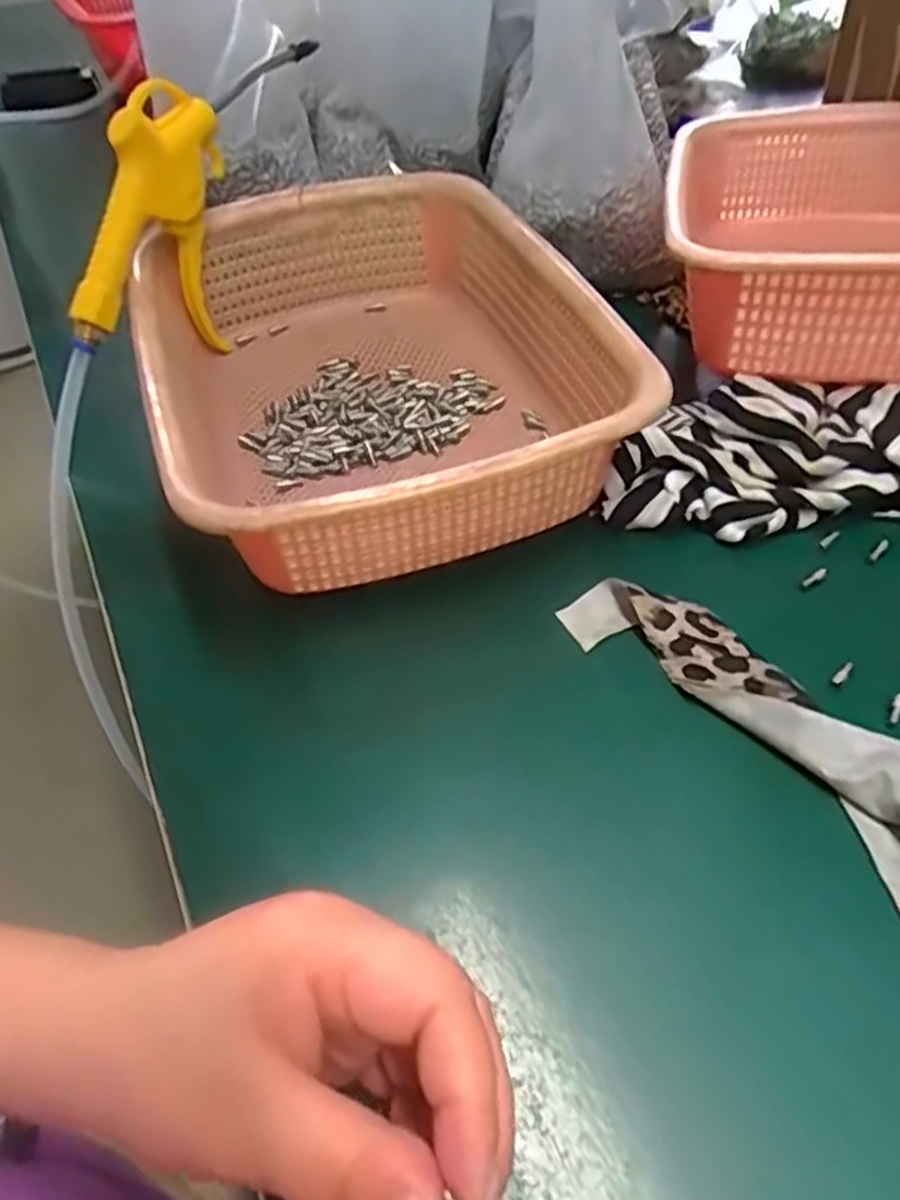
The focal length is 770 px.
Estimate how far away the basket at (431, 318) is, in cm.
41.2
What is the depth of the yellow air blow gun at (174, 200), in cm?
45.5
